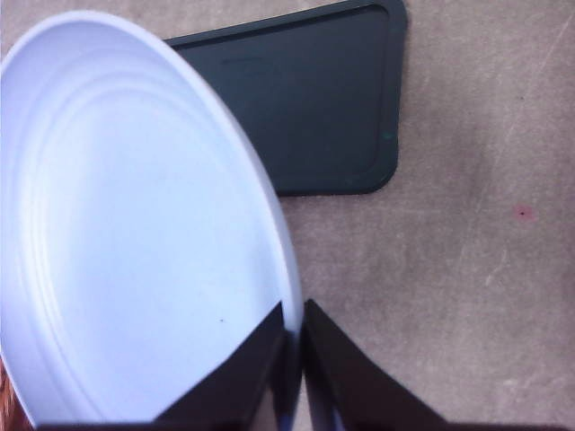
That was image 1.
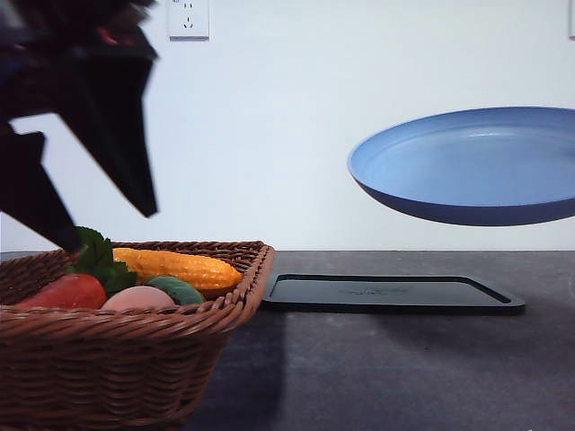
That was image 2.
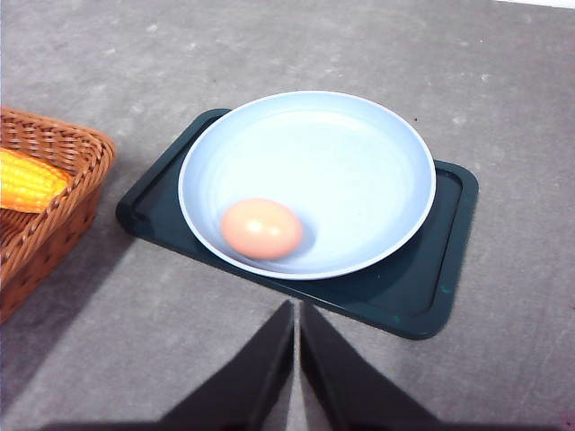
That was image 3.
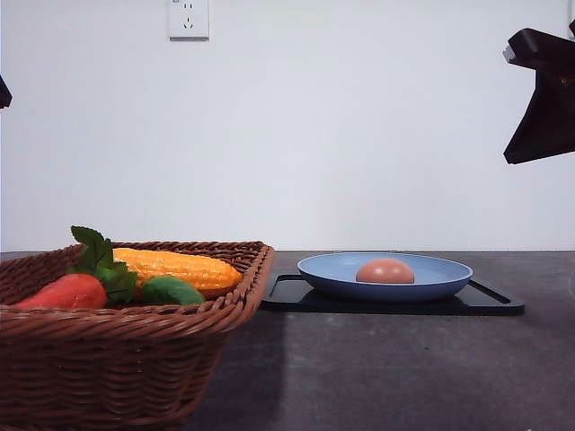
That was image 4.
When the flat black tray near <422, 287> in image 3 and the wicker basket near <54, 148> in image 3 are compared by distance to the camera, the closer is the flat black tray.
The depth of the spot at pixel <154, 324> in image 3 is 27.5 cm.
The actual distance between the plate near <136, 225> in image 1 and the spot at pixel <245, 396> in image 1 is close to 12.2 cm.
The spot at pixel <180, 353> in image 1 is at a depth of 16.8 cm.
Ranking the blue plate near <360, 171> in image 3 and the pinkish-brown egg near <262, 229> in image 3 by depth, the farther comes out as the blue plate.
